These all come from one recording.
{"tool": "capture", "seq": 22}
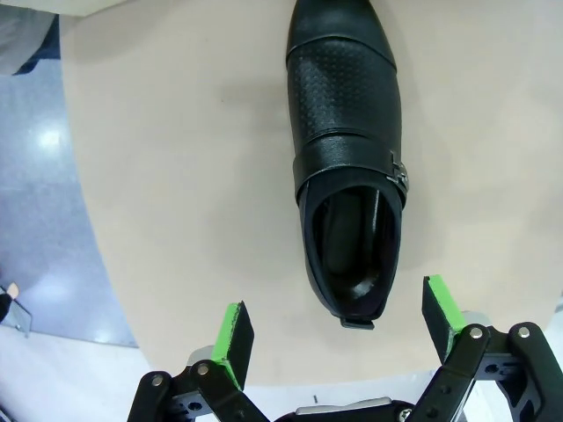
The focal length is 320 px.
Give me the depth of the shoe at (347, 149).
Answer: Around 18.5 centimeters.
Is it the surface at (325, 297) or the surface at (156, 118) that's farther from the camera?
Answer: The surface at (156, 118).
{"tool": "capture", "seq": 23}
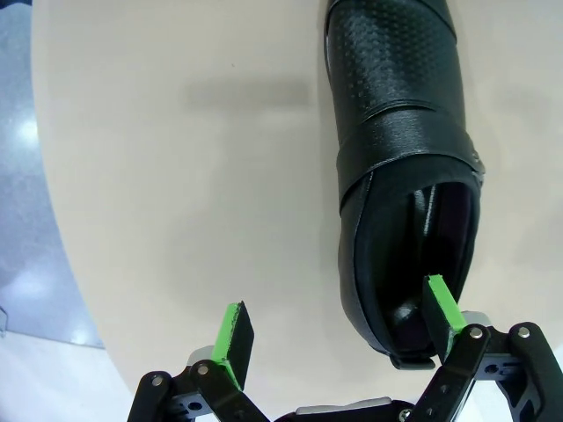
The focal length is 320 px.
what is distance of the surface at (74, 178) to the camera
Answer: Around 21.5 centimeters.
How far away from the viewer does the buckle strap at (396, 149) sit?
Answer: Around 12.3 centimeters.
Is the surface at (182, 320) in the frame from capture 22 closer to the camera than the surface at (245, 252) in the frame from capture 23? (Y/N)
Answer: N.
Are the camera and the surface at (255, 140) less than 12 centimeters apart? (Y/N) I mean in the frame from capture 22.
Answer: N.
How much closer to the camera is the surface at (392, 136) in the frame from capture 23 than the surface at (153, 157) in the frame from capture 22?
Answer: 15.5 centimeters.
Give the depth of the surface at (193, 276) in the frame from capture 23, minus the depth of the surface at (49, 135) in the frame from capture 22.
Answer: -92.1 centimeters.
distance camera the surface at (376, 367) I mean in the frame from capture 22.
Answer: Around 37.2 centimeters.
